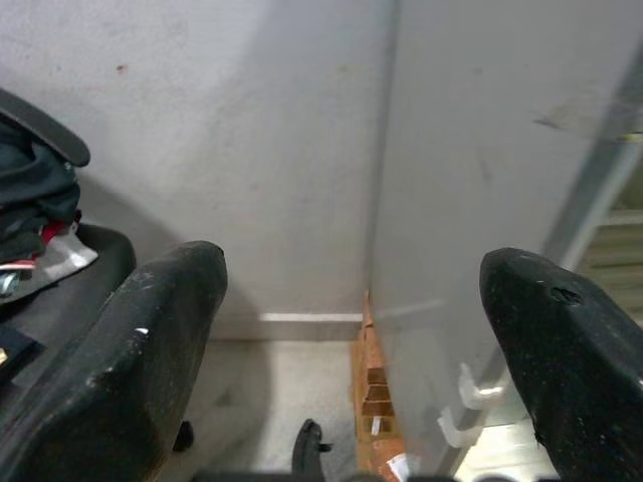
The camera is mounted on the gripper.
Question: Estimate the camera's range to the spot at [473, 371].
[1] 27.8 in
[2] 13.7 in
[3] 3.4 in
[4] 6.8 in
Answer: 2

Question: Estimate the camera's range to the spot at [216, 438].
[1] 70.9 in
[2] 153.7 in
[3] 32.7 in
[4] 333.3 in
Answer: 3

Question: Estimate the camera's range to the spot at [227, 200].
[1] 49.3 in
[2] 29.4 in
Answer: 2

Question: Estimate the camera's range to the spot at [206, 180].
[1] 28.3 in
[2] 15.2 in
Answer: 1

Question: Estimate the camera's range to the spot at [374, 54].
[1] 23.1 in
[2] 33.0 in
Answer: 1

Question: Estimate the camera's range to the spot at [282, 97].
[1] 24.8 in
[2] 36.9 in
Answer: 1

